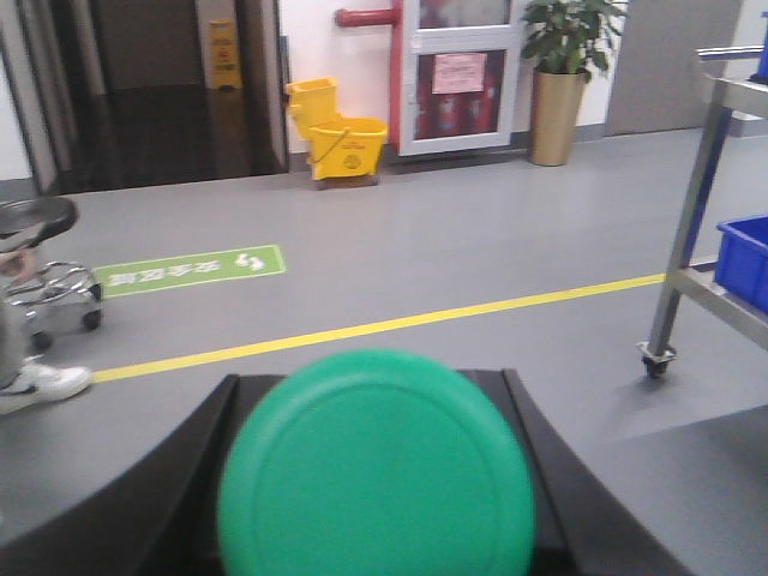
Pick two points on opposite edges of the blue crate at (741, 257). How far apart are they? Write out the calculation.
True size ~ 18.8 cm
Edges: (741, 220), (741, 297)
Apparent size = 297 - 220 = 77 px
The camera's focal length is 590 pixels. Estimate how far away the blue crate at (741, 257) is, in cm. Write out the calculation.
Depth = focal length * true size / apparent size = 590 * 18.8 / 77 = 144.1 cm
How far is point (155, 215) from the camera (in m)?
2.963
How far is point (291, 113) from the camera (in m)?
3.053
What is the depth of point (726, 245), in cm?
145.5
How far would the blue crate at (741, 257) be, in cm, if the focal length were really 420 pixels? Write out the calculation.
Depth = focal length * true size / apparent size = 420 * 18.8 / 77 = 102.5 cm
